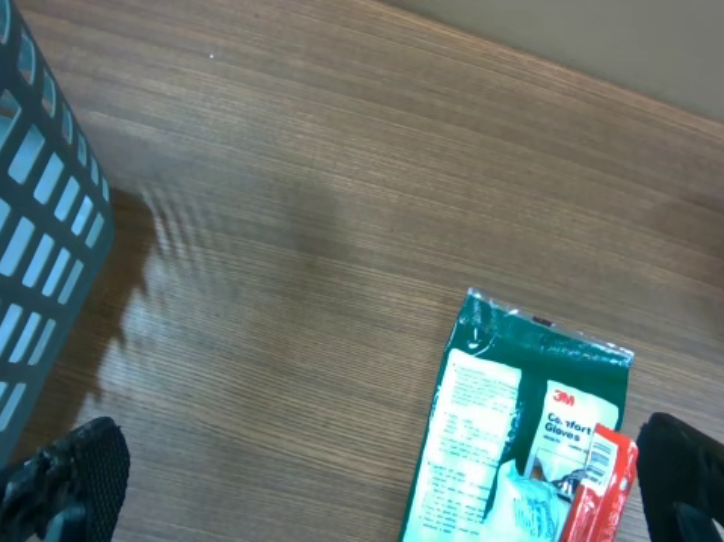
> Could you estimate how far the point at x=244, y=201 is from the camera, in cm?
36.9cm
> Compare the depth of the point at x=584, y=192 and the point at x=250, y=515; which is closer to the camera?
the point at x=250, y=515
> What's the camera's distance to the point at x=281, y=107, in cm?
39.6cm
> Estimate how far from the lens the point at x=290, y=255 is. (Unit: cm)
36.1cm
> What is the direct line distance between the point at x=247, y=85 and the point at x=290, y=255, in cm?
15.0cm
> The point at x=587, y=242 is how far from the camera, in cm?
38.9cm
